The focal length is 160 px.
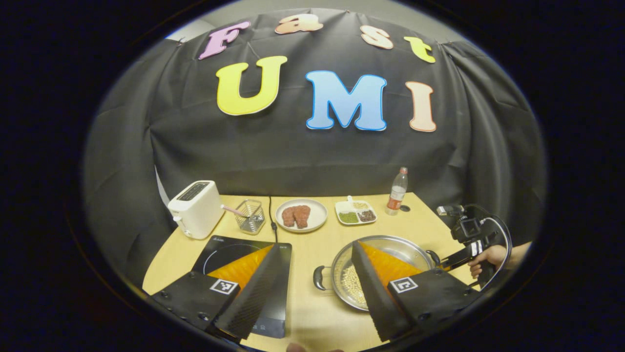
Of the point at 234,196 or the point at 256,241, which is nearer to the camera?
the point at 256,241

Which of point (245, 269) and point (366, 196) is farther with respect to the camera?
point (366, 196)

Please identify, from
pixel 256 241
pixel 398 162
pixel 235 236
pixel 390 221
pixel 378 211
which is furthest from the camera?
pixel 398 162

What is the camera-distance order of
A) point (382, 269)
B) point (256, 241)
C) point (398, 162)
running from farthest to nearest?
point (398, 162), point (256, 241), point (382, 269)

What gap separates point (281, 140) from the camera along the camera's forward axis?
679 mm

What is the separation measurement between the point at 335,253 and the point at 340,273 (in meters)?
0.112

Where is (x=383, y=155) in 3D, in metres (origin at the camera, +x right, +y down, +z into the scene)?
(0.353, -0.135, 0.717)

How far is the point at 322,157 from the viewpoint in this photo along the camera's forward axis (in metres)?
0.721

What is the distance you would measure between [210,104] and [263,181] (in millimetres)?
541

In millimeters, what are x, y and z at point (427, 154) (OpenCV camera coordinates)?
(652, -160, 709)

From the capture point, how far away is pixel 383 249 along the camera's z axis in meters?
0.404

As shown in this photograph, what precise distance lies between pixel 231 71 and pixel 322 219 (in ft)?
2.930

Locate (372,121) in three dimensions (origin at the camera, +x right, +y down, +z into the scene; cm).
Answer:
(27.8, -30.3, 64.3)

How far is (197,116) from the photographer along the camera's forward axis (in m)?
0.584

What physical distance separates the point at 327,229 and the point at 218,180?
25.64 inches

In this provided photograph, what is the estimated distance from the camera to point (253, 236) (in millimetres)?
530

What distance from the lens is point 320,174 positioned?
0.759 m

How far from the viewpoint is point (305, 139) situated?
0.680 metres

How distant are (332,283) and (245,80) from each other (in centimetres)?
89.9

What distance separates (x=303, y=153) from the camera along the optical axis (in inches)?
27.94

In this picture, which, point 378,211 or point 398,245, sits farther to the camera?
point 378,211

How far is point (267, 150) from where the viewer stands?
27.50 inches

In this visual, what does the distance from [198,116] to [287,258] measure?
834 mm
